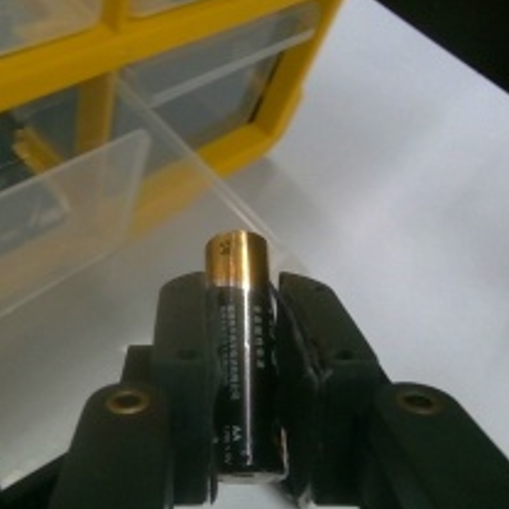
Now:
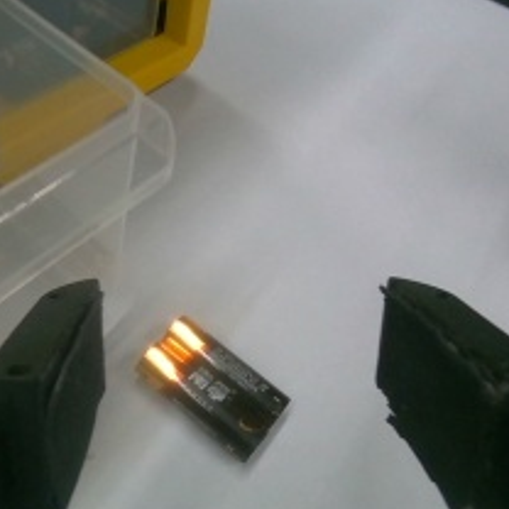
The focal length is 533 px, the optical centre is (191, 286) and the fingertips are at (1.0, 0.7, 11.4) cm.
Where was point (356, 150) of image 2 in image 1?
[399, 241]
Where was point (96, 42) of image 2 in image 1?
[198, 128]
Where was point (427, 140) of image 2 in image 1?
[458, 237]
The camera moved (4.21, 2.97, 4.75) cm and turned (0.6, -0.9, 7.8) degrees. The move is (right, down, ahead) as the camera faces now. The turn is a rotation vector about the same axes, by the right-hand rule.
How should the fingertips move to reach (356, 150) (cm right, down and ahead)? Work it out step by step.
Same point in image 1: (399, 241)
Lens distortion: small
Corrected for the turn = (399, 241) rotated by (-0.6, 0.9, -7.8) degrees = (401, 218)
Shift in y = 218 - 150 = 68 px
Pixels from centre = 218 - 286 = -68 px
Depth = (focal length * move down - pixels from centre * move ahead) / shift = (533 * 2.97 - (-68) * 4.75) / 68 = (1583.01 - (-323)) / 68 = 1906.01 / 68 = 28.0 cm
Right of the camera = (x - centre x) * depth / focal length = (356 - 191) * 28.0 / 533 = 8.7 cm
Down from the camera = (y - centre y) * depth / focal length = (150 - 286) * 28.0 / 533 = -7.1 cm
From the fingertips = (right, down, depth) - fingertips = (8.7, -7.1, 28.0) - (1.0, 0.7, 11.4) = (7.7, -7.8, 16.6) cm
Would closing now pinch that exact spot? no
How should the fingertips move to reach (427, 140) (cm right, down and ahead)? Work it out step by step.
Same point in image 1: (458, 237)
Lens distortion: small
Corrected for the turn = (458, 237) rotated by (-0.6, 0.9, -7.8) degrees = (459, 206)
Shift in y = 206 - 140 = 66 px
Pixels from centre = 206 - 286 = -80 px
Depth = (focal length * move down - pixels from centre * move ahead) / shift = (533 * 2.97 - (-80) * 4.75) / 66 = (1583.01 - (-380)) / 66 = 1963.01 / 66 = 29.7 cm
Right of the camera = (x - centre x) * depth / focal length = (427 - 191) * 29.7 / 533 = 13.2 cm
Down from the camera = (y - centre y) * depth / focal length = (140 - 286) * 29.7 / 533 = -8.1 cm
From the fingertips = (right, down, depth) - fingertips = (13.2, -8.1, 29.7) - (1.0, 0.7, 11.4) = (12.2, -8.8, 18.3) cm
Would closing now pinch that exact spot? no
